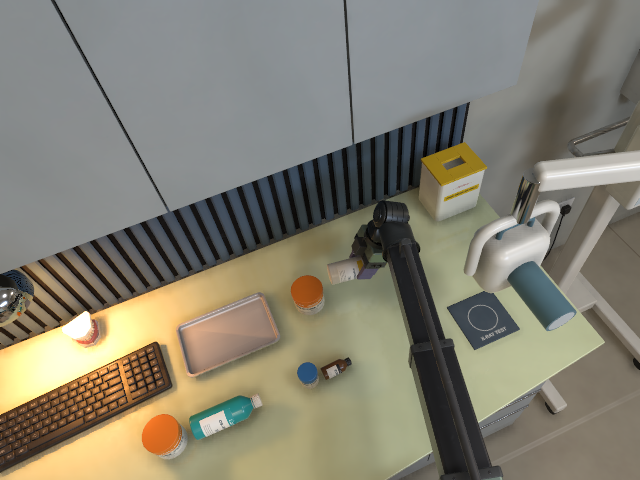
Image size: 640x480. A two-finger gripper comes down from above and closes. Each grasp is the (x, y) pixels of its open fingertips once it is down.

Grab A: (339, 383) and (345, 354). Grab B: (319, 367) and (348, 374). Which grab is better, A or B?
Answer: A

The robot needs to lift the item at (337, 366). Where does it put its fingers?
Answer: [[332, 360], [342, 380]]

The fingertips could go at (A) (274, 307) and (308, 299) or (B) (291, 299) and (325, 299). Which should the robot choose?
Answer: B

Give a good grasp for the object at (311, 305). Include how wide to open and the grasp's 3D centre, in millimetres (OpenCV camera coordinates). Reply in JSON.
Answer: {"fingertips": [[291, 298], [324, 290]], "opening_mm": 90, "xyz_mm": [-32, 143, 1288]}

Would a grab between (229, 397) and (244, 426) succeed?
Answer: Yes

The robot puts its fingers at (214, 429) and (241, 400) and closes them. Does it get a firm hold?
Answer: No

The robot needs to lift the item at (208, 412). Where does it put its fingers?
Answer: [[226, 397], [226, 435]]

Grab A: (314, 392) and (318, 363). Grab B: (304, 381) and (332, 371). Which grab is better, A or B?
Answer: A

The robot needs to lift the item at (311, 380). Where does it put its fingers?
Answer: [[295, 381], [322, 372]]

